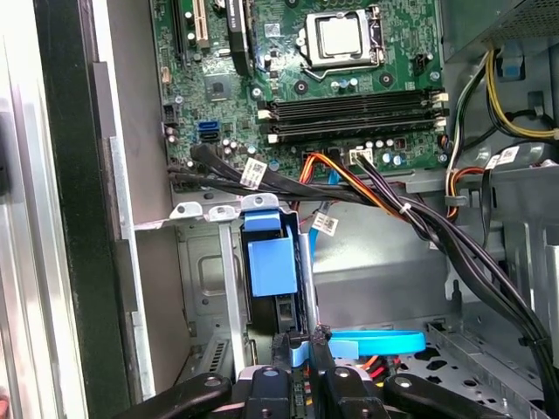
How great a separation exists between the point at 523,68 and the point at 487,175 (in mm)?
148

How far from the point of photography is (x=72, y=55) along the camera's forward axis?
5.44 inches

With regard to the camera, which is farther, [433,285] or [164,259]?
[433,285]

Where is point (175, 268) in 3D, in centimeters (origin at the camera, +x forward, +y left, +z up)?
(29.6, 9.0, -4.7)

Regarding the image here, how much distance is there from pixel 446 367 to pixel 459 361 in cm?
1.3

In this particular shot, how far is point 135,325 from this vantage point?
150 millimetres

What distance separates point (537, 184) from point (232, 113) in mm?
227

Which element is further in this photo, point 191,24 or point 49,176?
point 49,176

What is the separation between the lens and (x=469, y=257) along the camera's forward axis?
216mm

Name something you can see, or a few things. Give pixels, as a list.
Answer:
- flat blue cable (376, 342)

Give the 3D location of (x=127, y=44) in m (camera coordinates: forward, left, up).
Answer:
(0.222, 0.099, 0.109)

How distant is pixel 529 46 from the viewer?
0.955 ft

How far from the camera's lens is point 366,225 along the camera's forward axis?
322 millimetres

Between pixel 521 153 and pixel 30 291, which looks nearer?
pixel 521 153

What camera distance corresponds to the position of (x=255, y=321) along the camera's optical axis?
167mm

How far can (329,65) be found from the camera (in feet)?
0.969

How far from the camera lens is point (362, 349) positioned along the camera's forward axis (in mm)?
177

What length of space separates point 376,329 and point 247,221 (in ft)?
0.726
